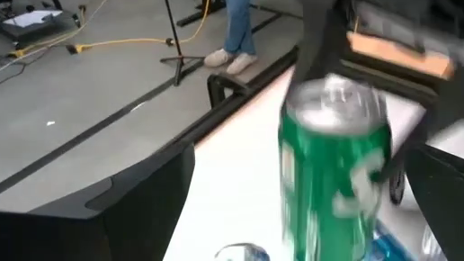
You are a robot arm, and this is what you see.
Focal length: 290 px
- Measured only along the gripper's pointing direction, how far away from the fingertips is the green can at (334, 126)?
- 1.2 inches
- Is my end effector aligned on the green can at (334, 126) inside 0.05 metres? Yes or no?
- yes
